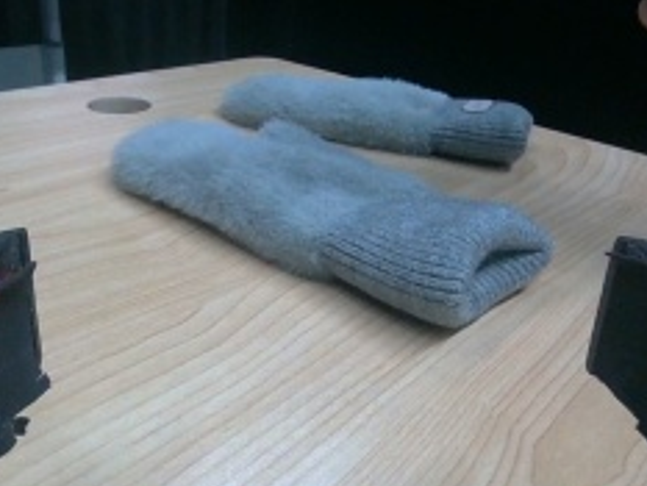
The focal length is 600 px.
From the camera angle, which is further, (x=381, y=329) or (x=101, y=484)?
(x=381, y=329)

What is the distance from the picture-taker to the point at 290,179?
275 millimetres

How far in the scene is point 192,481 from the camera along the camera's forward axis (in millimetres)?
159

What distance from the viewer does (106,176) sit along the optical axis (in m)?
0.336

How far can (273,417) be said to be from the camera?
185 mm

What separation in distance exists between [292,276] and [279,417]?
0.086 meters

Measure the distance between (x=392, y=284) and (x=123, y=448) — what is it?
0.113 meters

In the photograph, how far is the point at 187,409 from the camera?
18.3 cm

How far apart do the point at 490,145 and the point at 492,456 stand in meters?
0.260

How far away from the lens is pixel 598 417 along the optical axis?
0.670 feet

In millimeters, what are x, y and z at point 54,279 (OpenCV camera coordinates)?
(-111, 15, 237)

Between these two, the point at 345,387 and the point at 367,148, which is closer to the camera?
the point at 345,387

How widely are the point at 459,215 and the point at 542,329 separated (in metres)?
0.055

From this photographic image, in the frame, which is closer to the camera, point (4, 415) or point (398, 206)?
point (4, 415)

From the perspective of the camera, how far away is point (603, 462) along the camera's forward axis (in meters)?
0.187

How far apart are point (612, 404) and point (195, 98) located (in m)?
0.396

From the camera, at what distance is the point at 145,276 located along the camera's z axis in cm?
24.7

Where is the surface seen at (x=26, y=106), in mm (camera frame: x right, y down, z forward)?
(-228, -104, 438)

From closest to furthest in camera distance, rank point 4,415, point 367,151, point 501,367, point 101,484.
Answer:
point 4,415 → point 101,484 → point 501,367 → point 367,151

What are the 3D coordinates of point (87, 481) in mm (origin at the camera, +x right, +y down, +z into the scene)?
(-63, 63, 154)

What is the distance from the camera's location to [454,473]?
175mm

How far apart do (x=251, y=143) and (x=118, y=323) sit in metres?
0.135

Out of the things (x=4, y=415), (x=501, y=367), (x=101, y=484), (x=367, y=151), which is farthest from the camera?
(x=367, y=151)
